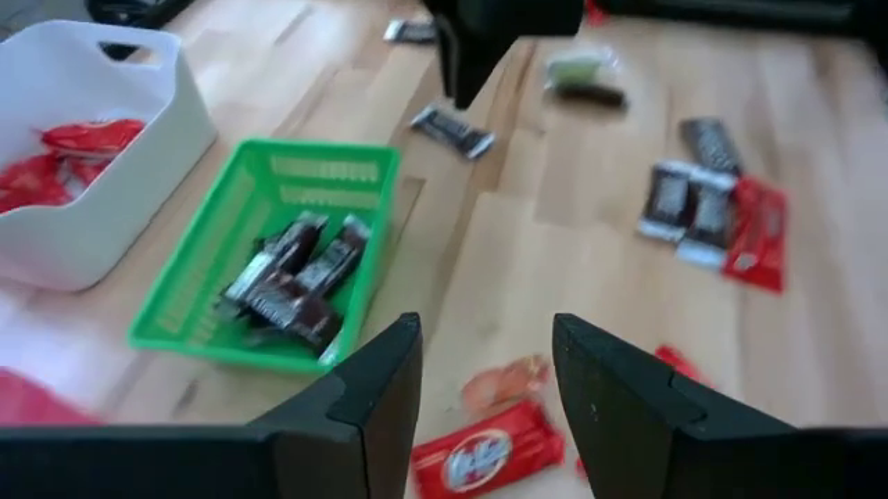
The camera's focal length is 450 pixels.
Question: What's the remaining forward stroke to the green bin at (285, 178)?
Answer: approx. 22.1 cm

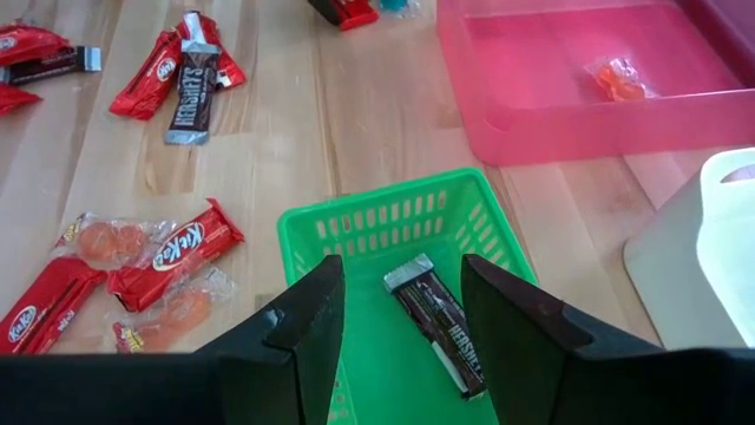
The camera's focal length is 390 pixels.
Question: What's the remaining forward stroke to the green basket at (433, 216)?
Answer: approx. 11.8 cm

